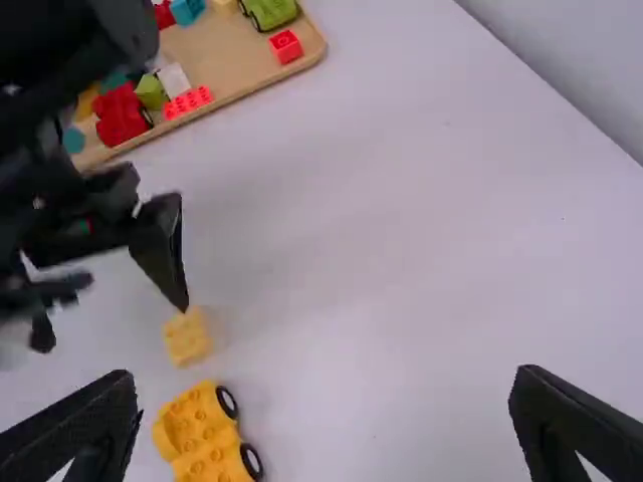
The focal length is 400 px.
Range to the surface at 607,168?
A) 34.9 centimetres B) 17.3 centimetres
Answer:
A
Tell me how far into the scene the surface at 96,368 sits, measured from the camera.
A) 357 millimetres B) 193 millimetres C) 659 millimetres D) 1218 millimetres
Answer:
A
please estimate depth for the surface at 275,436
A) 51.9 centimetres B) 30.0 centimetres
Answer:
B
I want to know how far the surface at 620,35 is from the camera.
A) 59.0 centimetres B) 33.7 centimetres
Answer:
B
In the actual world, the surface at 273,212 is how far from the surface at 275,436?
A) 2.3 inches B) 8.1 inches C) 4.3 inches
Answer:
B
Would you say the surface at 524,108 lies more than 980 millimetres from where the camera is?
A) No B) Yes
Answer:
A
